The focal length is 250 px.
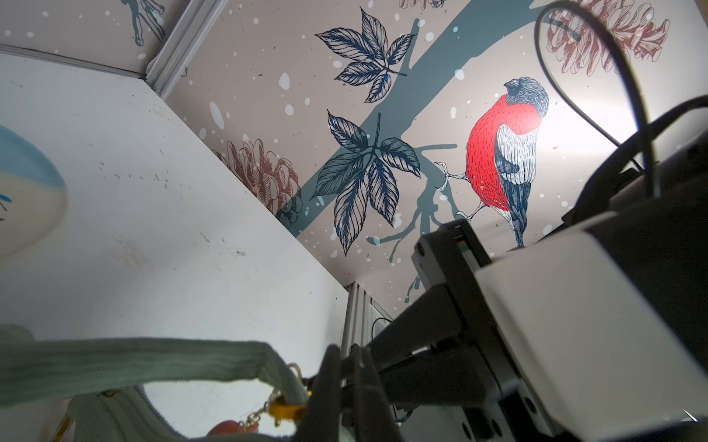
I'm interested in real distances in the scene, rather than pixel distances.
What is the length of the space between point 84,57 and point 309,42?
457mm

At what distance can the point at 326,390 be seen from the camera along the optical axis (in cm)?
7.1

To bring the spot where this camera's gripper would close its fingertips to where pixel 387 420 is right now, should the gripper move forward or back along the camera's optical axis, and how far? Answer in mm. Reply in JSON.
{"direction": "back", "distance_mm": 33}

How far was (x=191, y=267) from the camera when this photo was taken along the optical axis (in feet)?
1.243

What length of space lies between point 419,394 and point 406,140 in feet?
1.942

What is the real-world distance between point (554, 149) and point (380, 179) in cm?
42.2

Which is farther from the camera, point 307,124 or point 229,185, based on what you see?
point 307,124

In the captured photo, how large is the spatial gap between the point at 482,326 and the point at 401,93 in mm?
589

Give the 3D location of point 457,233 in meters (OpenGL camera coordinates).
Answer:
(0.055, -0.008, -0.128)

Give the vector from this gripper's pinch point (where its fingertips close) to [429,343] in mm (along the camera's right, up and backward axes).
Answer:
(36, -3, -16)

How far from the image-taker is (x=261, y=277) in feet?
1.566

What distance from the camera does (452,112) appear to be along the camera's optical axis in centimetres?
59.9

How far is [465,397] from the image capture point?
10.0 cm

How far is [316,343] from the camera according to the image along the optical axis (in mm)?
481

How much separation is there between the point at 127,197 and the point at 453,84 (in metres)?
0.664

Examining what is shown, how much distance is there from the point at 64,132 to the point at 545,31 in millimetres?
886

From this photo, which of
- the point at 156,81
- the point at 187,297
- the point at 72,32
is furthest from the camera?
the point at 156,81

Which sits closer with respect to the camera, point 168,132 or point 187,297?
point 187,297

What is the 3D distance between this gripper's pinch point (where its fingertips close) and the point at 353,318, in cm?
57.2

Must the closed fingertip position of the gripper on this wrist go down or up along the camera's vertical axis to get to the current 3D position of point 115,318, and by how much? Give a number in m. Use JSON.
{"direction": "down", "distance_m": 0.054}

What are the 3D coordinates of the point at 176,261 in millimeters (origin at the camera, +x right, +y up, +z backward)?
(-255, -63, -366)

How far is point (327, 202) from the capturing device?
70.3cm

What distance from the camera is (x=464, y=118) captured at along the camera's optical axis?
1.968 feet

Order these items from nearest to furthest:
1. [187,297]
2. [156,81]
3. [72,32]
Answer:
1. [187,297]
2. [72,32]
3. [156,81]

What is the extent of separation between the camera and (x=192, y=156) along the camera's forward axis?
1.784 feet

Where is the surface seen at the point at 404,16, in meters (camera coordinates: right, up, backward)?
(0.122, 0.412, -0.547)

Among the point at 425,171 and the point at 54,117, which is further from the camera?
the point at 425,171
